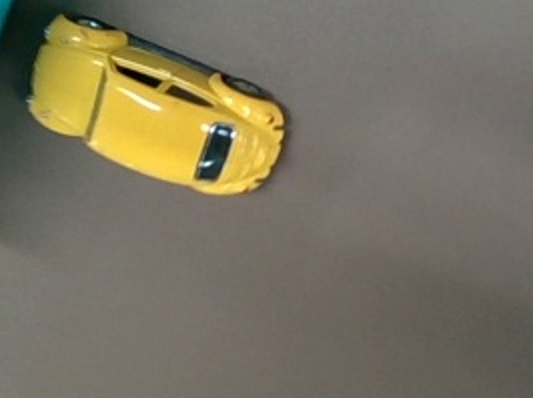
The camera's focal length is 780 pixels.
The car measures 0.05 metres across.
The maximum extent of the car is roughly 0.10 metres.
Along the camera's viewing axis, the car is 0.30 metres out.
